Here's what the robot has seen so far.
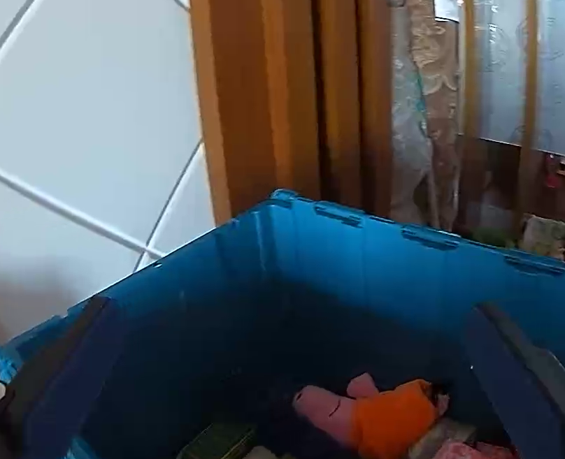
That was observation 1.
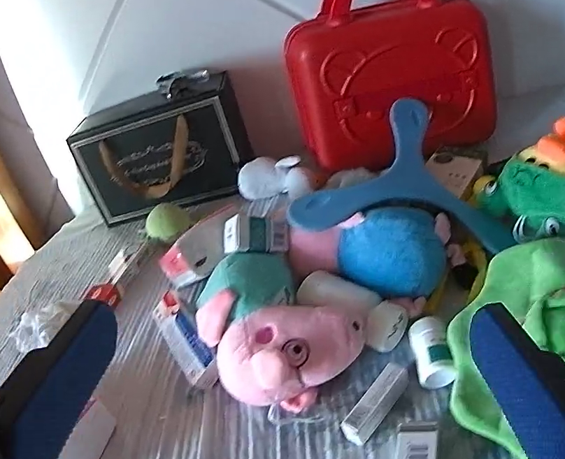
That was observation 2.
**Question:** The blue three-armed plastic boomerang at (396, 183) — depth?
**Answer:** 46 centimetres

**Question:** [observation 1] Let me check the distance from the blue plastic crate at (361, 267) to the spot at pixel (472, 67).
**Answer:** 104 centimetres

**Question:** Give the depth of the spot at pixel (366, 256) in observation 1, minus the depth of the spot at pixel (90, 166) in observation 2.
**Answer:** -16 centimetres

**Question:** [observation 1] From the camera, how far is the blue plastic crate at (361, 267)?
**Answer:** 51 centimetres

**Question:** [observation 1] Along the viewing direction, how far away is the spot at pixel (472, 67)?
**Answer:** 122 centimetres

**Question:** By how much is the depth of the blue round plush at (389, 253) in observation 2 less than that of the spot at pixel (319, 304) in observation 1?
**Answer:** 17 centimetres

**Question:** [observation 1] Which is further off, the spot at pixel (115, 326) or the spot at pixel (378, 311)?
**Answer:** the spot at pixel (378, 311)

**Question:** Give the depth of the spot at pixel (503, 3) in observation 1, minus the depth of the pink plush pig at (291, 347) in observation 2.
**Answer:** 74 centimetres

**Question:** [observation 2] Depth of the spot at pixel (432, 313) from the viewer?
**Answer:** 41 centimetres

